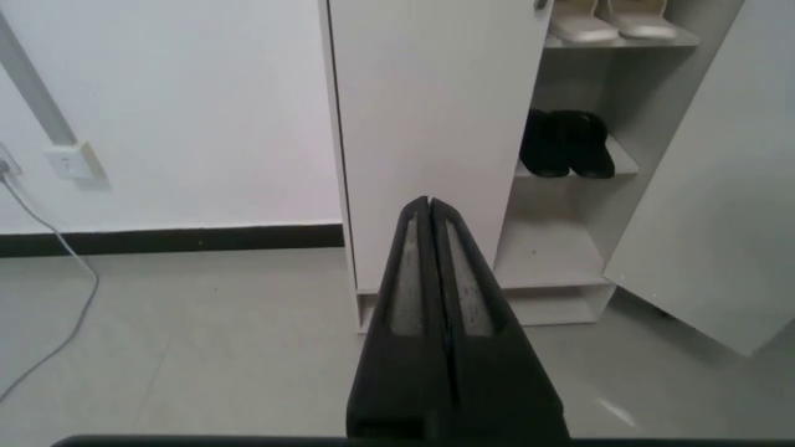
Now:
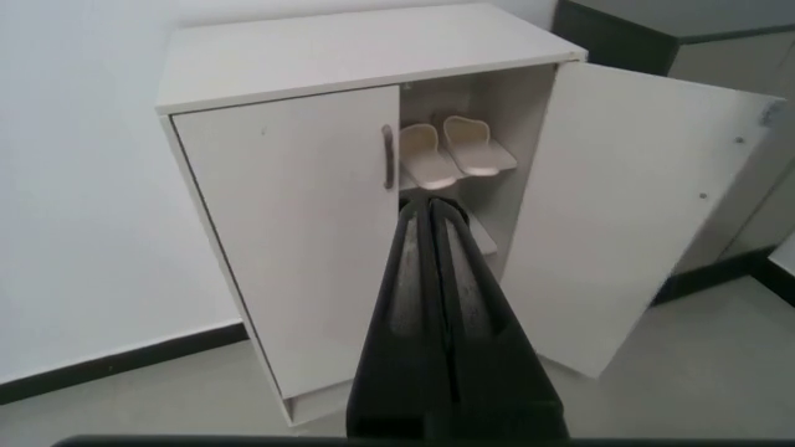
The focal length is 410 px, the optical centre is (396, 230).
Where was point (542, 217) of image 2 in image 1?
[726, 103]
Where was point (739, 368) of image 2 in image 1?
out of view
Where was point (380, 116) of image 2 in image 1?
out of view
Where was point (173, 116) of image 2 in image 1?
out of view
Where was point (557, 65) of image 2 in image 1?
out of view
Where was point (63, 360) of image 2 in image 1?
[165, 226]
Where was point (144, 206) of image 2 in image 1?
[262, 62]
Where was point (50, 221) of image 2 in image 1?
[176, 62]
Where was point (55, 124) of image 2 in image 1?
out of view
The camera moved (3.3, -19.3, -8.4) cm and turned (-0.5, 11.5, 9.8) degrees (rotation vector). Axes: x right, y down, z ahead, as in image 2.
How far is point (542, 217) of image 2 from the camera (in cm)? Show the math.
In image 1: (726, 103)
Lens distortion: small
Corrected for the turn = (726, 103) rotated by (0.5, -11.5, -9.8) degrees = (587, 73)
Disparity in y = 73 - 217 = -144 px
Pixels from centre = 73 - 230 = -157 px
Depth = (focal length · move down - pixels from centre · move ahead) / disparity = (410 · (-19.3) - (-157) · (-8.4)) / (-144) = (-7913 - 1318.8) / (-144) = -9231.8 / (-144) = 64.1 cm
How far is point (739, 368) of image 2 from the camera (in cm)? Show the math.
In image 1: out of view, so can't triangulate
Depth ≈ 102.4 cm
